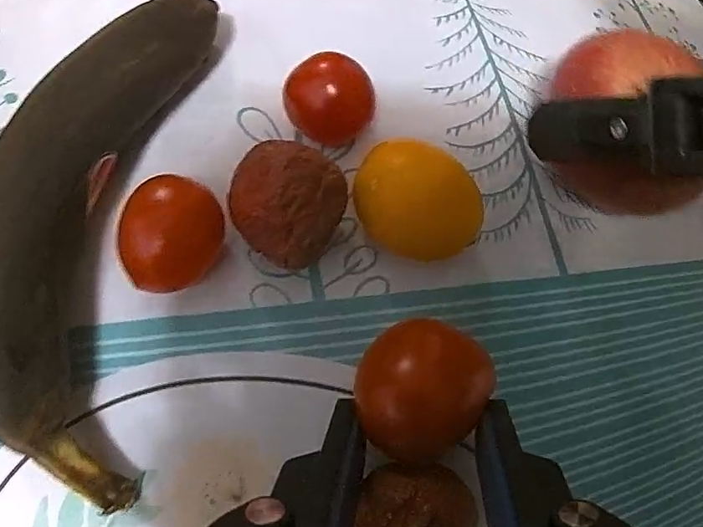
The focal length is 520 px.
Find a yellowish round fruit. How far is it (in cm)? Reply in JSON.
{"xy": [417, 201], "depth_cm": 13.0}
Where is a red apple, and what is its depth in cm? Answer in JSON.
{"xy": [622, 61], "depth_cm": 13.4}
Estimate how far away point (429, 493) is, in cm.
10.8
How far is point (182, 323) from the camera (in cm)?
12.7
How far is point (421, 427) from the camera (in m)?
0.106
